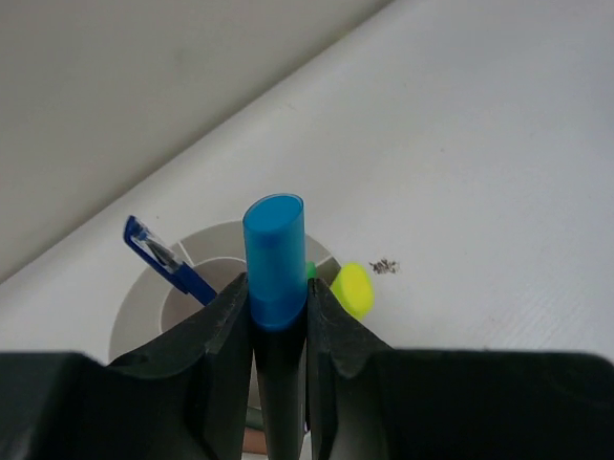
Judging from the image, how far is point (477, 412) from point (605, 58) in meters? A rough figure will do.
0.53 m
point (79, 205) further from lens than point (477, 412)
Yes
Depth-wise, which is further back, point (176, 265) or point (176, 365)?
Point (176, 265)
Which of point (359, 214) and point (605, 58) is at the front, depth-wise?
Point (359, 214)
